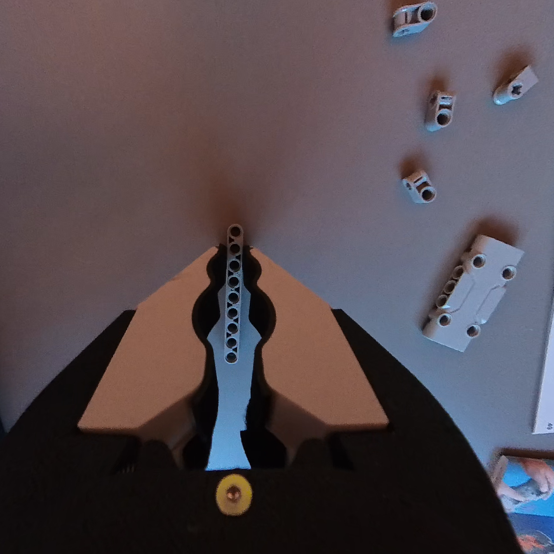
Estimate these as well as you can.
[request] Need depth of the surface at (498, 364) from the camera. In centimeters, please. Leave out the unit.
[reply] 19
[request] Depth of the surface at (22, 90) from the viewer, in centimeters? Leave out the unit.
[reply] 13
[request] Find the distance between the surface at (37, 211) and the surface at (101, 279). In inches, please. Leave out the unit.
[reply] 2
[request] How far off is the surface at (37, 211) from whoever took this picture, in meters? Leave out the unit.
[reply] 0.14
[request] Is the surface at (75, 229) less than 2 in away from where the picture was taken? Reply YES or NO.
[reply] NO
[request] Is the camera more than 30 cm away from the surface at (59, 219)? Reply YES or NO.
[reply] NO
